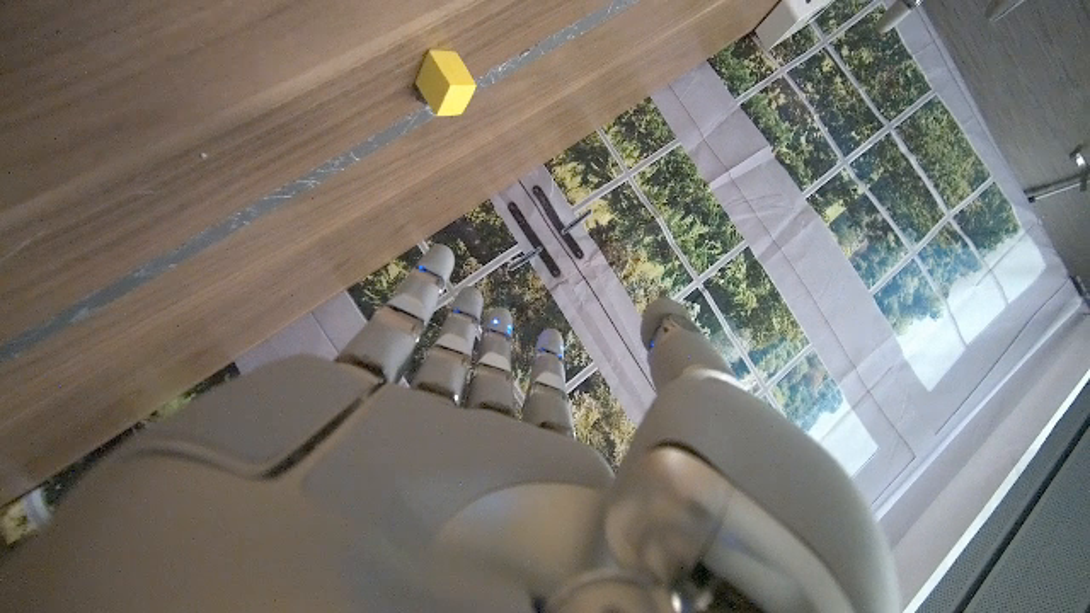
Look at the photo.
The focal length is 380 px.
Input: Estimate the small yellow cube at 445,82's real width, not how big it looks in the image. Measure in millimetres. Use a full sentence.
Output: The real-world width of the small yellow cube at 445,82 is close to 33 millimetres.
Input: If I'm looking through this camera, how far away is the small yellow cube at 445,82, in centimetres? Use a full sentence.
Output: From the viewpoint of this photo, the small yellow cube at 445,82 is 24.3 centimetres away.
